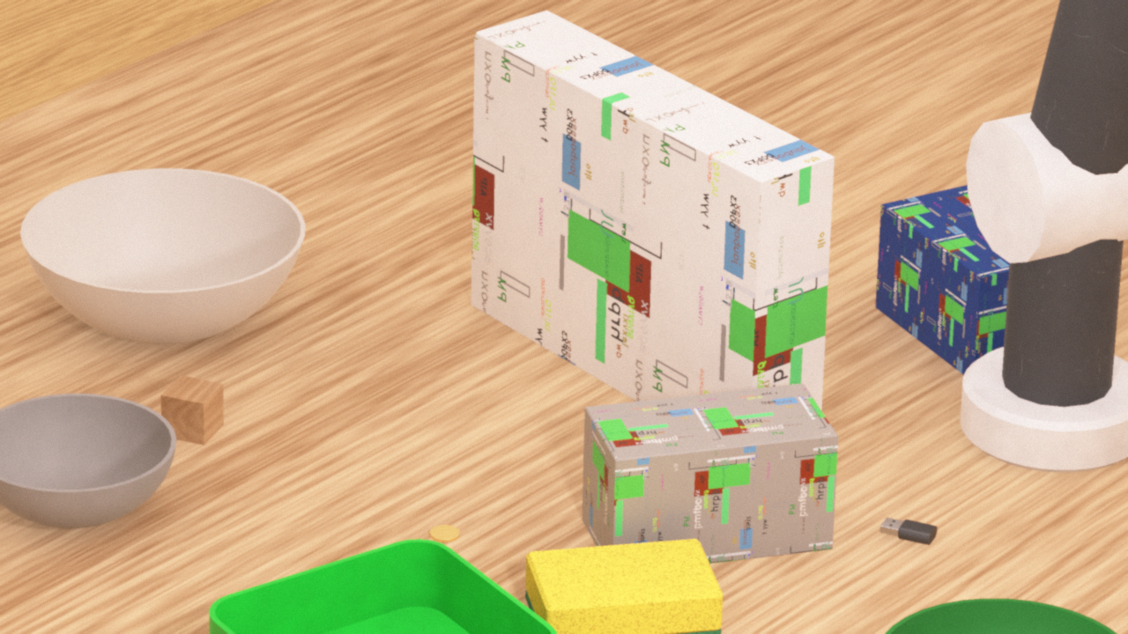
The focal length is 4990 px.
Prompt: how far the coin seen at (444, 533) from the plug seen at (909, 530)
Answer in feet.
Response: 0.9

Prompt: the block seen at (194, 409) broader than 0.29 ft
(Y/N)
Response: N.

Prompt: In this picture, how far from the camera is the coin (feet)?
Response: 9.8

